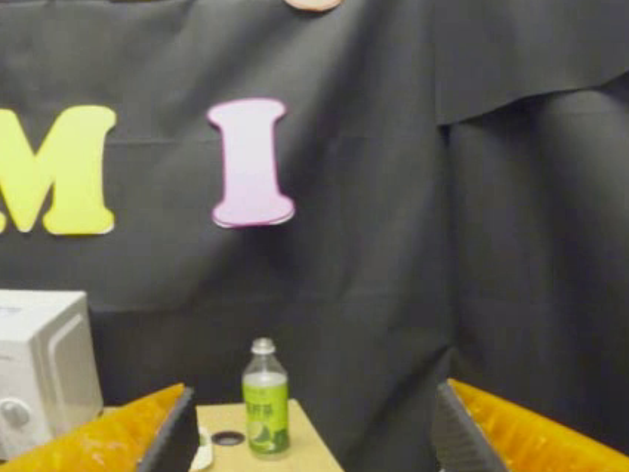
I'd like to know the distance between the spot at 136,309 and the spot at 341,159.
A. 0.257 metres
B. 0.577 metres
C. 0.385 metres
Answer: B
From the camera, how far is the spot at 43,221?
A. 0.549 metres
B. 0.874 metres
C. 1.391 metres
Answer: B
Quick one: depth of the spot at 255,82?
A. 2.196 metres
B. 1.007 metres
Answer: B
From this vantage point, how far off is the spot at 224,234?
A. 0.978 metres
B. 0.629 metres
Answer: A
depth from camera for the spot at 36,71
A. 2.402 metres
B. 1.697 metres
C. 1.200 metres
D. 0.848 metres
Answer: D
How far does the spot at 341,159 lie from the point of view of this shot?
A. 1.725 metres
B. 0.639 metres
C. 0.389 metres
D. 1.050 metres
Answer: D
